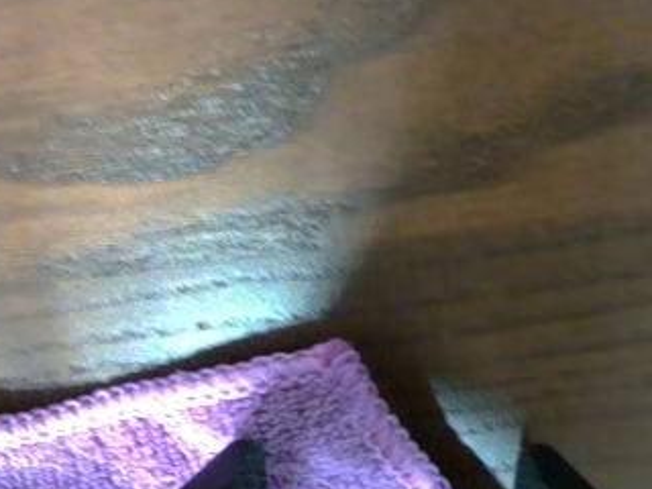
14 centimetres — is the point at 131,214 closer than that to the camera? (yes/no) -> yes
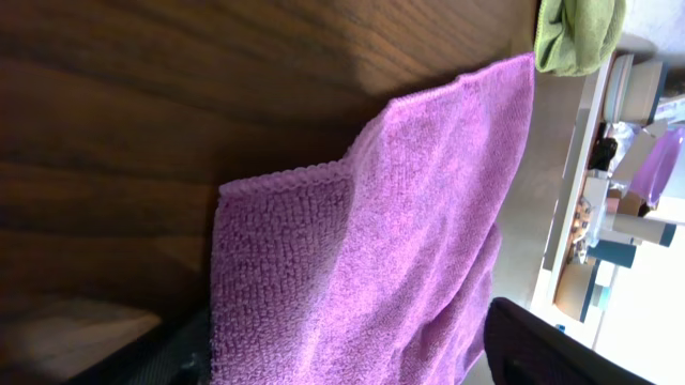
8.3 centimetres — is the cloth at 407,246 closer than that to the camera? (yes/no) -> no
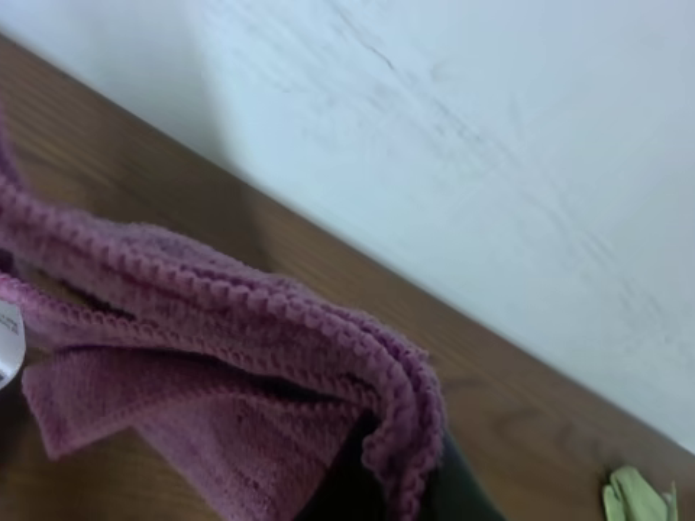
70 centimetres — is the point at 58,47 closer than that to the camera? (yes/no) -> yes
